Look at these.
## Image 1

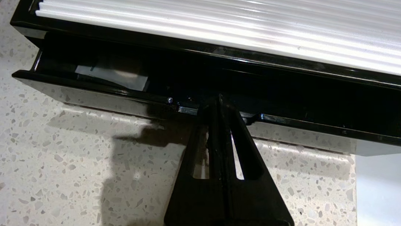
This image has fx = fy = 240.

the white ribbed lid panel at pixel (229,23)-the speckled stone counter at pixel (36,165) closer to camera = white ribbed lid panel
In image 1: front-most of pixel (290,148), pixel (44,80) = pixel (44,80)
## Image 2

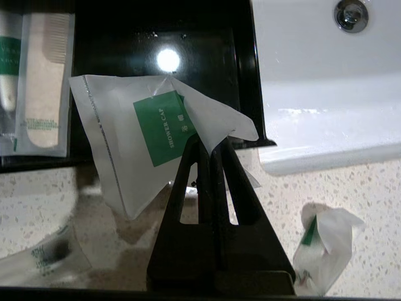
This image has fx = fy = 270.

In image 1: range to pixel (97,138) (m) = 0.168
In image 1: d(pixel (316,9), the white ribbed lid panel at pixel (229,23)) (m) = 0.047
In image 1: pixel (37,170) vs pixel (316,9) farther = pixel (37,170)
